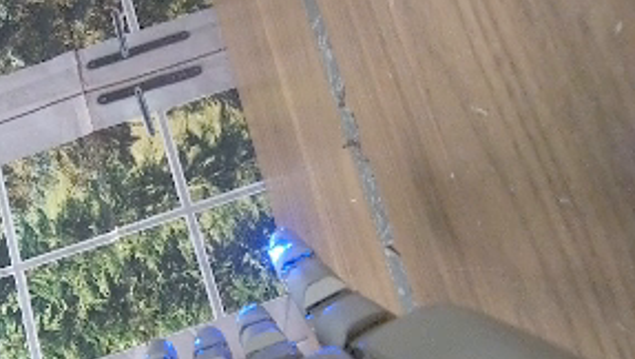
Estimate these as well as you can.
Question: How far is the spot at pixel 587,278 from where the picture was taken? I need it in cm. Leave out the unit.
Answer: 16.2

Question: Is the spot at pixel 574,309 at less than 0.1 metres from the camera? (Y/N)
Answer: N

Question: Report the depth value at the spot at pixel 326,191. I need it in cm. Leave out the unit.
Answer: 35.9

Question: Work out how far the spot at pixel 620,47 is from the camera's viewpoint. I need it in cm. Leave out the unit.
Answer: 14.2

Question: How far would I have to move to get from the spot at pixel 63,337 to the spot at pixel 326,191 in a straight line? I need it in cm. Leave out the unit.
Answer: 31.0

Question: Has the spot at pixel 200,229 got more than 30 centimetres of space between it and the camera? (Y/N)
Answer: Y

